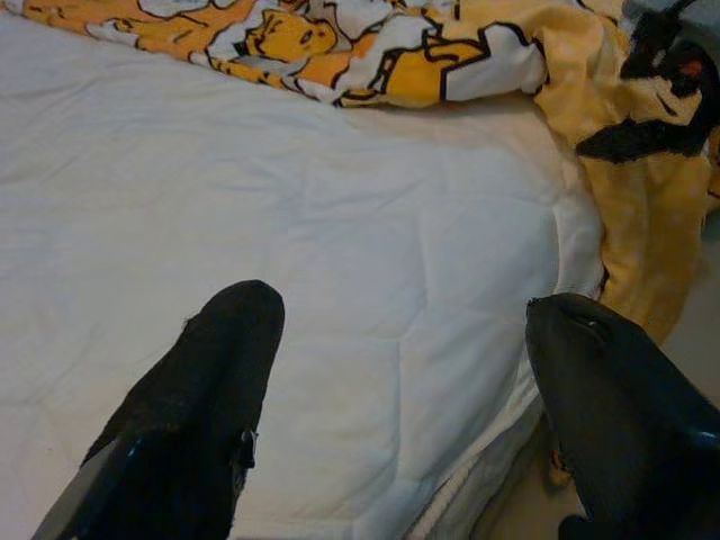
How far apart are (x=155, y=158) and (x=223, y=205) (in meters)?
0.120

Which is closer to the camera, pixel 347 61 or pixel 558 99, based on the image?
pixel 558 99

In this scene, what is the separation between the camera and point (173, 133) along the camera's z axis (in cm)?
48.8

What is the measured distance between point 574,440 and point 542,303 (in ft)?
0.095

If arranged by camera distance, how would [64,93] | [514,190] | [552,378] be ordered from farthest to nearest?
[64,93], [514,190], [552,378]

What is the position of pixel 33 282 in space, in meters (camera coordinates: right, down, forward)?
(-0.273, 0.010, 0.373)

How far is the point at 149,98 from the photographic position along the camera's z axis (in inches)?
21.52

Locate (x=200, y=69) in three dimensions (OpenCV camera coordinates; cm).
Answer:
(-20.8, -25.4, 57.4)

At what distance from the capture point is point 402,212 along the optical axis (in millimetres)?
375

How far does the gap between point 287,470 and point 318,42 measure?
1.653ft

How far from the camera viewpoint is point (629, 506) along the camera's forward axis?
0.065 meters

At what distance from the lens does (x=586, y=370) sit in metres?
0.076

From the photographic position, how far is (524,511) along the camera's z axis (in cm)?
78.4

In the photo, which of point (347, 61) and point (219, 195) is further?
point (347, 61)

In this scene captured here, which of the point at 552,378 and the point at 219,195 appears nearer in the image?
the point at 552,378

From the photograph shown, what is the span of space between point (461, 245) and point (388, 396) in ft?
0.430

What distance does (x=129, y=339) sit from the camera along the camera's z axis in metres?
0.327

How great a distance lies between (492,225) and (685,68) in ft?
0.515

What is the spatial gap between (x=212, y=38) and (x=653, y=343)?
657mm

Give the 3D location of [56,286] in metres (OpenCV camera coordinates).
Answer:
(-0.249, 0.013, 0.367)

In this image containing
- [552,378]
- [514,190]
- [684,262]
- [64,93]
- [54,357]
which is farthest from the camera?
[64,93]

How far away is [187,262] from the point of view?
0.367 meters

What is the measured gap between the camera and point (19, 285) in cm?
37.3
